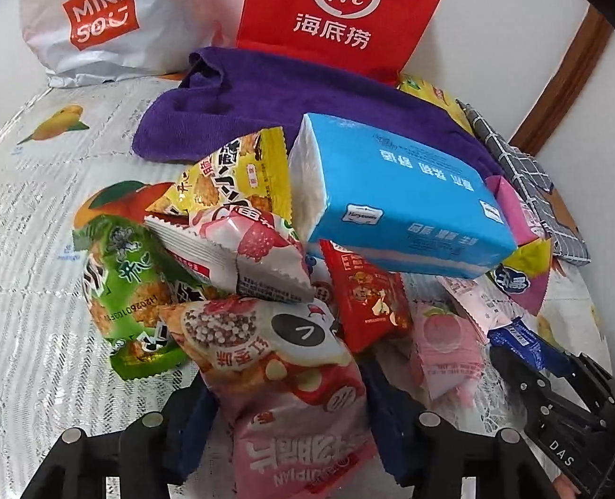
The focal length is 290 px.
Of the point at (57, 167) and the point at (177, 285), the camera is closer to the point at (177, 285).
Along the camera's viewing axis, the point at (322, 145) is 148 mm out.
Looking through the camera, the point at (260, 183) is about 139 mm away.
